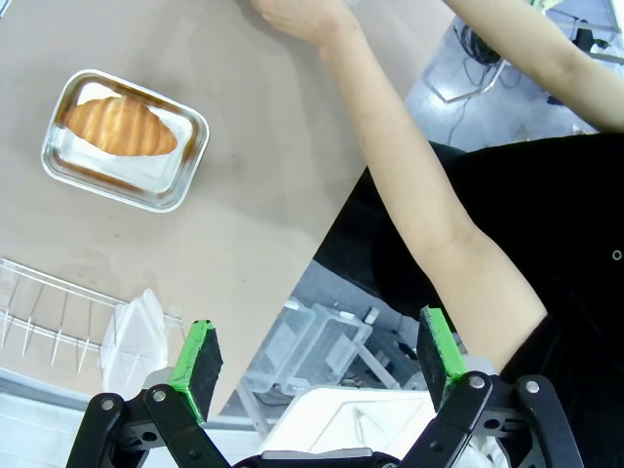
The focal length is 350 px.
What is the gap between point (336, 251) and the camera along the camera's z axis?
2.391 feet

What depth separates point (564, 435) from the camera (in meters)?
0.064

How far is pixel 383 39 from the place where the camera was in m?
0.501

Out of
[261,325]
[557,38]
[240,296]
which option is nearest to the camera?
[557,38]

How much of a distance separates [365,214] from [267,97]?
1.013 feet

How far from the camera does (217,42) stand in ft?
1.296

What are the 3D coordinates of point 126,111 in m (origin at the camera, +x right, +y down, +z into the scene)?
(-0.212, -0.149, 0.348)

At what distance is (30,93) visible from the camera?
303mm

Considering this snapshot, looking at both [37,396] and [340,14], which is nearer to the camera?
[340,14]

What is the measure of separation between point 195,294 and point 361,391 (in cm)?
53.6

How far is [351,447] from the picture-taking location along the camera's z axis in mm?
945

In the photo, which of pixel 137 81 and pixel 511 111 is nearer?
pixel 137 81

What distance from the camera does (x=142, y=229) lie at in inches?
17.49

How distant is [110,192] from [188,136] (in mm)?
124

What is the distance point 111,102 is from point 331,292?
164.7 centimetres

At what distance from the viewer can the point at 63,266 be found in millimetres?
402

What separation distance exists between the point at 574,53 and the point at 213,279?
57.6 centimetres

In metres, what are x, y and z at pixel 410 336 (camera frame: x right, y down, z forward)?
(0.674, 0.645, 2.305)

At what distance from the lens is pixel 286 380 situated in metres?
1.892

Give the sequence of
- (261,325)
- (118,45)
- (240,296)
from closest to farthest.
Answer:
(118,45) → (240,296) → (261,325)

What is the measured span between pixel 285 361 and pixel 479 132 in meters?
1.782

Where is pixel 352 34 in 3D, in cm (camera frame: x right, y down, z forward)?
(4.3, -22.1, 33.2)

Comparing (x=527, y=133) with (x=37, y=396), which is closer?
(x=37, y=396)
